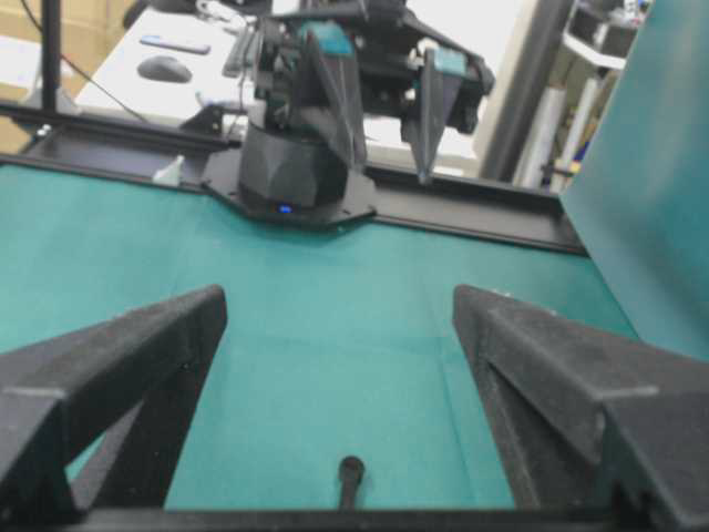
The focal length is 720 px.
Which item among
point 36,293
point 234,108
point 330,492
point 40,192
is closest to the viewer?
point 330,492

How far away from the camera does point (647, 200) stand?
0.787 metres

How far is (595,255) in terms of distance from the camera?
2.881 feet

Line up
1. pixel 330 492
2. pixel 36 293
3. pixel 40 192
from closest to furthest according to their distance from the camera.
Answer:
1. pixel 330 492
2. pixel 36 293
3. pixel 40 192

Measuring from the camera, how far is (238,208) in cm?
78.8

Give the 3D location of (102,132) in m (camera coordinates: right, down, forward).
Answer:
(-0.319, -0.186, 0.928)

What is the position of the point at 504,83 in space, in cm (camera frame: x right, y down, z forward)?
(51.8, -64.8, 242.2)

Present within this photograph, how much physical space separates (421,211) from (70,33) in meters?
1.653

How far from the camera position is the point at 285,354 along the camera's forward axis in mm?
602

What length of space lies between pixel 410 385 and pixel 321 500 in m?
0.158

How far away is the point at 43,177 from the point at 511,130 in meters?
1.943

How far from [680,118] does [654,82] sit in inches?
3.42

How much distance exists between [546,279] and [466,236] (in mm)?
110

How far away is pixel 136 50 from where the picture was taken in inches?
55.94

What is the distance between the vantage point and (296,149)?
76.7cm

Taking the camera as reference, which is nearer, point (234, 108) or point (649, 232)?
point (649, 232)

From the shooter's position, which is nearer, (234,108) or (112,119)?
(112,119)

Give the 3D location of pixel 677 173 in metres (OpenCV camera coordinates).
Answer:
(0.337, -0.107, 0.744)

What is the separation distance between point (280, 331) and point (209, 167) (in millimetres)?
297

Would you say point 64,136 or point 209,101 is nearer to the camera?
point 64,136

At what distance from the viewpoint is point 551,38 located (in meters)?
2.315

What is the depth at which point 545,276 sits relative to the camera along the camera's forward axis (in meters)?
0.846

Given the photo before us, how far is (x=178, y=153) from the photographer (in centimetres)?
92.4
